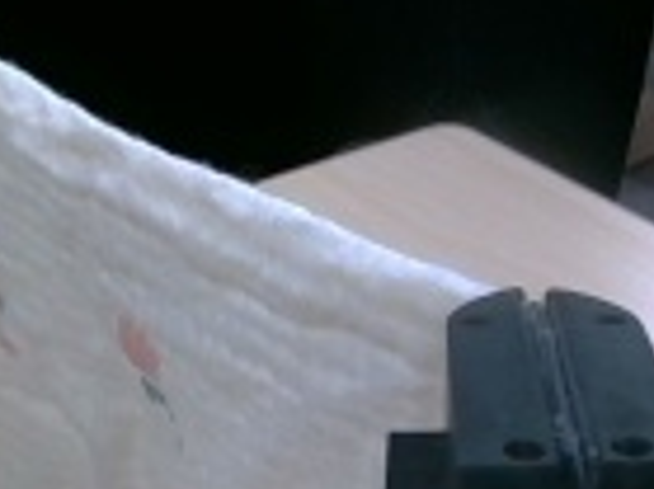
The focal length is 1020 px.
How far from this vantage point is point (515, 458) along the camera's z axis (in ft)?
0.270

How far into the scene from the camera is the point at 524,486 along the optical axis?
7.9cm

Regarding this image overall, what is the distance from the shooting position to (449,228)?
652 mm

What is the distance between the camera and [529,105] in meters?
1.448

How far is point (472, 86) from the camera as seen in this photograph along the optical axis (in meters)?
1.397

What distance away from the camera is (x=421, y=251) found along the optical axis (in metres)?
0.630

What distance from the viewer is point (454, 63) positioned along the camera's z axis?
4.544 feet

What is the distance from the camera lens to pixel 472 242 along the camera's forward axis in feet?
2.095
